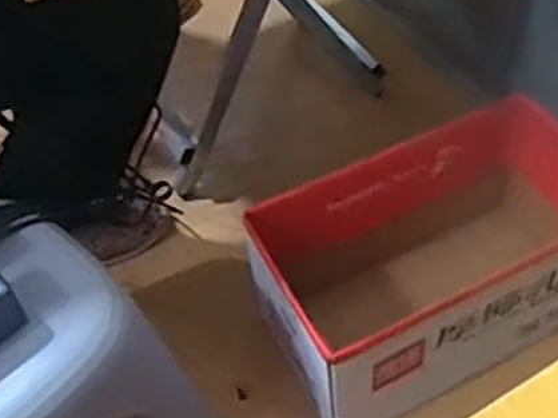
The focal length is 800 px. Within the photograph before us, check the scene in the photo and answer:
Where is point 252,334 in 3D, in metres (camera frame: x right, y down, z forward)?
(-0.032, 0.165, 1.068)

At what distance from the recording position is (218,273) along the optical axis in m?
1.084

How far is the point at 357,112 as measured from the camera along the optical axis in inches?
50.24

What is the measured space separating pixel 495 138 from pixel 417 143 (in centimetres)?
9.6

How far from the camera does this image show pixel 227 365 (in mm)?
1068

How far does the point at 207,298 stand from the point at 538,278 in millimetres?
448

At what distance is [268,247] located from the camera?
860 mm

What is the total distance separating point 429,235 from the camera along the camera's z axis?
3.168 feet

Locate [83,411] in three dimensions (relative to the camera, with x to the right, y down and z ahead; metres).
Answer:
(-0.154, 0.162, 0.664)

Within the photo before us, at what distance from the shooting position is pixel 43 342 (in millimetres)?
663

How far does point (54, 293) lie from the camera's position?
682mm

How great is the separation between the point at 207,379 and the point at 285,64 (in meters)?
0.496

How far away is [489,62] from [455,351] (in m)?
0.618

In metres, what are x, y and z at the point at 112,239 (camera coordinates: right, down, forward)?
(-0.206, 0.038, 1.032)

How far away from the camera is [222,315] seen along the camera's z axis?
3.522 ft

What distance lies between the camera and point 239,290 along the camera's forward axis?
108.1 cm
